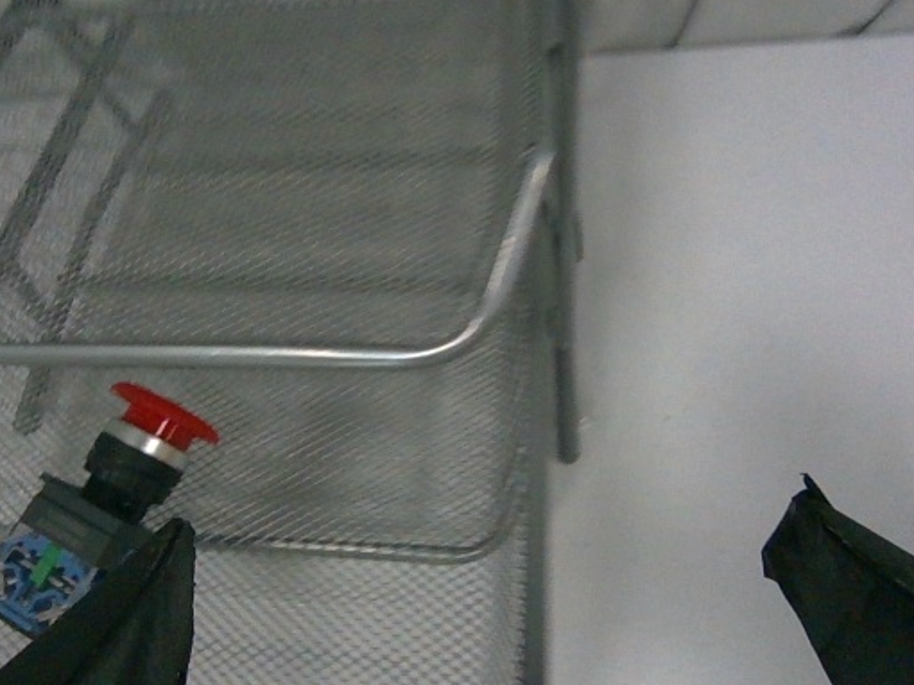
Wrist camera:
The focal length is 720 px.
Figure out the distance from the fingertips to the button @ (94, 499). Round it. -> Close to 18 cm.
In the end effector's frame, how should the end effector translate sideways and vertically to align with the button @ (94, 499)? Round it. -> Go 11 cm to the left and 9 cm down.
